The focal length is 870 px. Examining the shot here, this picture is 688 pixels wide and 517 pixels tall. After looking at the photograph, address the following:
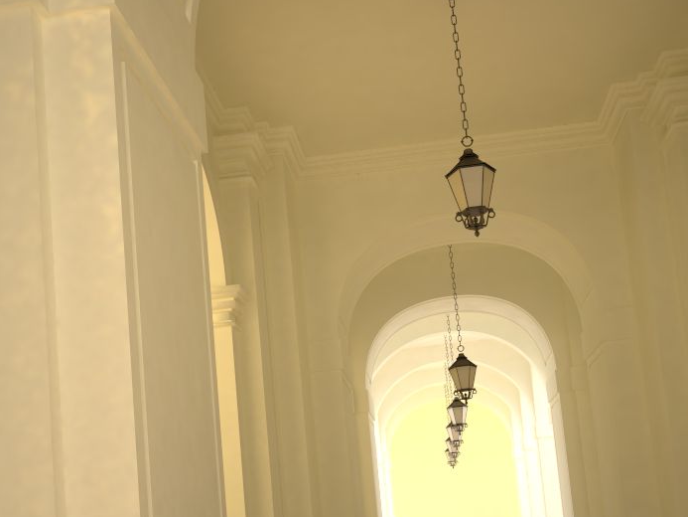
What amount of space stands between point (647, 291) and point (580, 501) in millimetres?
5886

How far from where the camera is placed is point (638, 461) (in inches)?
441

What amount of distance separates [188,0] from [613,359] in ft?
26.8

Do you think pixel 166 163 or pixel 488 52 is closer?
pixel 166 163

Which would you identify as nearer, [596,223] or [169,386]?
[169,386]

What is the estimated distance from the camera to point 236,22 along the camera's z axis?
9599 mm

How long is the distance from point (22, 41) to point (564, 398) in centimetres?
1371

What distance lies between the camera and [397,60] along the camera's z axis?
1055 centimetres

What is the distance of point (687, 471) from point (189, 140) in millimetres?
7819

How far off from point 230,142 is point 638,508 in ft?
23.0

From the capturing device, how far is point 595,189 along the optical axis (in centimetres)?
1238

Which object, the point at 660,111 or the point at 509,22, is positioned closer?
the point at 509,22

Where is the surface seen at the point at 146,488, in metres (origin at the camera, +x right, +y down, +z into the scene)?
(-0.80, 0.92, 3.42)

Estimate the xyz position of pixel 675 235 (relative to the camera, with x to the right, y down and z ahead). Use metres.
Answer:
(4.06, -0.28, 10.83)

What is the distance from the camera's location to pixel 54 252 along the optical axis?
3.67 m

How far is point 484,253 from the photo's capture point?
17.0m

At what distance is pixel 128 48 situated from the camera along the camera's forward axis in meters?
4.15

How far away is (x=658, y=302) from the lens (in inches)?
425

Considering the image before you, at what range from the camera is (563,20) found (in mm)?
10067

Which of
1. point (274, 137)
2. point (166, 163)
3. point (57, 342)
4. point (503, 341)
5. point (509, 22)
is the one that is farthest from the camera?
point (503, 341)

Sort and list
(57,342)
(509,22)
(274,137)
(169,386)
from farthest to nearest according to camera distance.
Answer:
(274,137), (509,22), (169,386), (57,342)

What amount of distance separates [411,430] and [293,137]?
27.7 m

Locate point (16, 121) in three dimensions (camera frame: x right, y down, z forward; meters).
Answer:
(-1.33, -0.54, 3.74)
